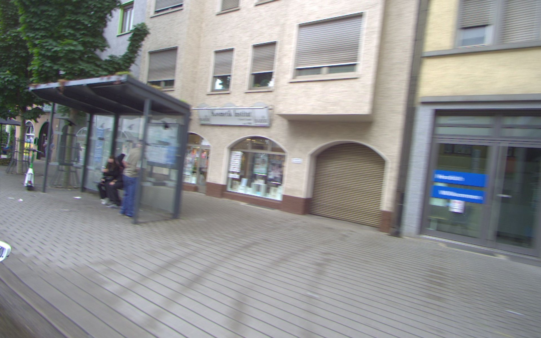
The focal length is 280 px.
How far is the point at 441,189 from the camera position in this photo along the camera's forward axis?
7.44m

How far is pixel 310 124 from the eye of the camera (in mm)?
9300

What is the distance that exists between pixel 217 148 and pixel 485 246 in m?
9.16

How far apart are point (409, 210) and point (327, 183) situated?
270cm

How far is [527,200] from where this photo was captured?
30.4 feet

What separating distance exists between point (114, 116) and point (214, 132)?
4124 millimetres

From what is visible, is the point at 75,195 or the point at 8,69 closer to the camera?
the point at 75,195

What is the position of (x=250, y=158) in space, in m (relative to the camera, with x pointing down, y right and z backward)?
(-0.94, -1.16, -15.16)

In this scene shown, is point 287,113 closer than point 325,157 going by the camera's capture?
Yes

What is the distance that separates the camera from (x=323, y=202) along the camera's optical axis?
9525 mm

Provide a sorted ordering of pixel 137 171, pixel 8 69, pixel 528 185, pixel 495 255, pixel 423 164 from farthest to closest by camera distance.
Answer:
pixel 8 69, pixel 528 185, pixel 423 164, pixel 495 255, pixel 137 171

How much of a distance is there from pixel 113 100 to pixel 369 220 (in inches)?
306

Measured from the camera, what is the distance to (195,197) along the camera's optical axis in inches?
418

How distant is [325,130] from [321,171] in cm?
141

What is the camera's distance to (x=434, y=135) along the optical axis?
756 cm

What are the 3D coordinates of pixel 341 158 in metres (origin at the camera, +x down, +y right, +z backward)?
(-0.58, 2.33, -9.27)

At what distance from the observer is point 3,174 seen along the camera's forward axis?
11.3 metres

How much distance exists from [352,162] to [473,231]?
163 inches

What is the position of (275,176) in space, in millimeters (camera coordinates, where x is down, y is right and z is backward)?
(2, 167, -10837)

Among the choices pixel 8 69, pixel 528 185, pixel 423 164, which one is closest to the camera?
pixel 423 164

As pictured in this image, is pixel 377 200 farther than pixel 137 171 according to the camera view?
Yes

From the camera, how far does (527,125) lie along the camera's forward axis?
665 cm

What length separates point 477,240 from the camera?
6992 millimetres
